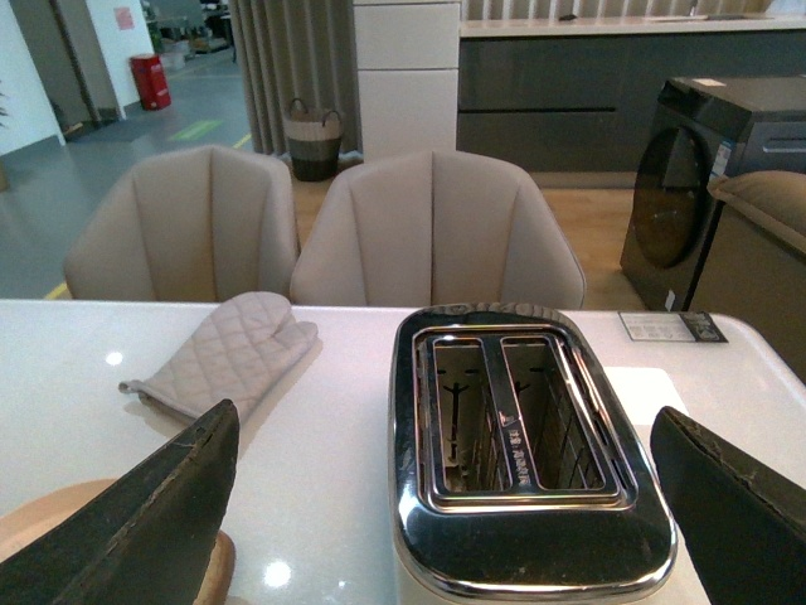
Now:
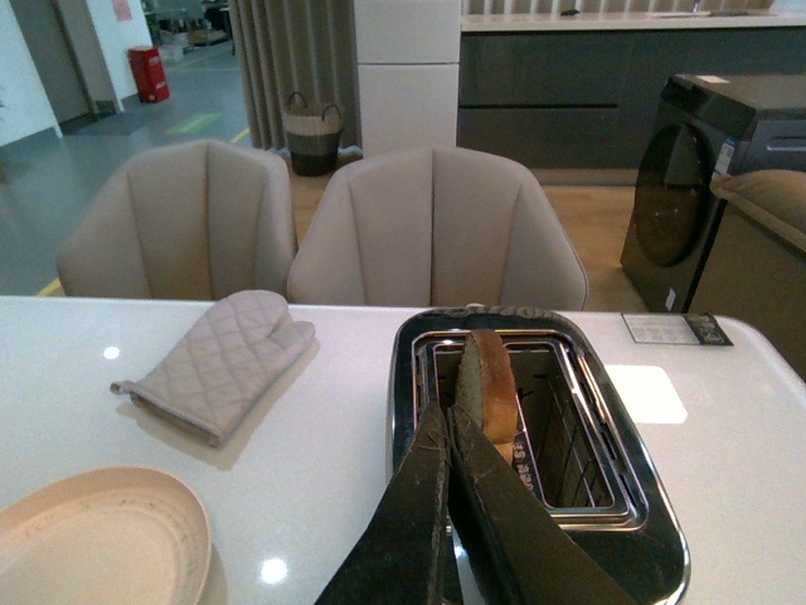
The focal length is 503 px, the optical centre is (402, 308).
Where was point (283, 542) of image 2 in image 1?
[289, 533]
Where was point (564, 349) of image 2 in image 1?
[559, 343]
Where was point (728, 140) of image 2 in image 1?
[725, 142]
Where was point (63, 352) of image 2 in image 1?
[72, 353]
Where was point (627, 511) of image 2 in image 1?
[618, 492]
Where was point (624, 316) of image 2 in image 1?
[620, 315]
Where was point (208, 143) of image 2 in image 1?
[211, 148]
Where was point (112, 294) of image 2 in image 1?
[118, 297]
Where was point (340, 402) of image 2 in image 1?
[343, 400]
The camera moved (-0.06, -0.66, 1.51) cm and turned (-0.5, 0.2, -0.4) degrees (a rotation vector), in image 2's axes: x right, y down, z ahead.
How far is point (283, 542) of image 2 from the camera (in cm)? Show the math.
Match in image 1: (289, 533)
Lens distortion: small
Without the rotation = (289, 533) rotated by (0.5, -0.2, 0.4) degrees = (286, 527)
Shift in y = 527 - 542 = -15 px
Pixels from centre = 527 - 308 = 219 px
Depth = (focal length · move down - pixels from centre · move ahead) / shift = (503 · (-0.66) - 219 · 1.51) / (-15) = (-331.98 - 330.69) / (-15) = -662.67 / (-15) = 44.2 cm
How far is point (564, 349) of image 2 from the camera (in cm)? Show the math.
Match in image 1: (559, 343)
Lens distortion: small
Without the rotation = (559, 343) rotated by (0.5, -0.2, 0.4) degrees = (557, 340)
Shift in y = 340 - 349 = -9 px, too small to triangulate
Depth ≈ 38.4 cm
